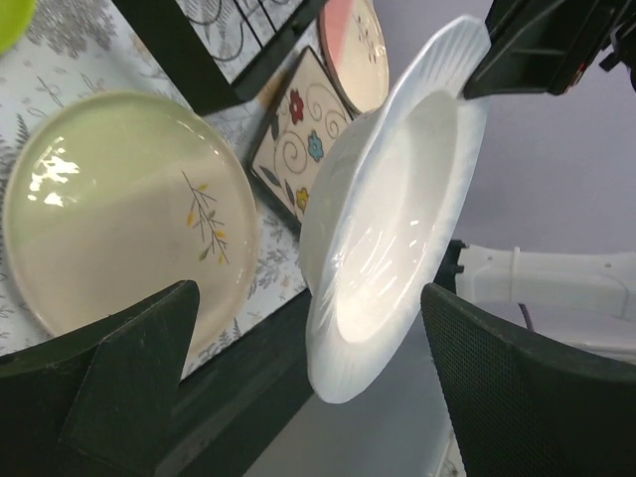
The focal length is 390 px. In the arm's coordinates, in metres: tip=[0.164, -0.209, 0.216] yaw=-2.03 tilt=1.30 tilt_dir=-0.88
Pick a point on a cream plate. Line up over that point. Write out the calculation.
Cream plate: pixel (129, 203)
Where the gripper would land: (306, 289)
Error right in the picture ≈ 0.031 m (measured parallel to the ground, though from here the point appears left of the landing spot)
Error up in the picture ≈ 0.073 m
Picture right, in the arm's axes = (cos(yaw), sin(yaw)) = (cos(-2.03), sin(-2.03)) = (-0.443, -0.896)
Picture up, in the arm's axes = (-sin(yaw), cos(yaw)) = (0.896, -0.443)
Move = error right · picture right + error up · picture up = 0.031 · (-0.443, -0.896) + 0.073 · (0.896, -0.443) = (0.052, -0.060) m
Goal = tip + move = (0.164, -0.209) + (0.052, -0.060) = (0.216, -0.269) m
Length of the move = √(0.052² + (-0.060)²) = 0.079 m
Lined up before the move (within 0.02 m)? 0.079 ≥ 0.02, so no
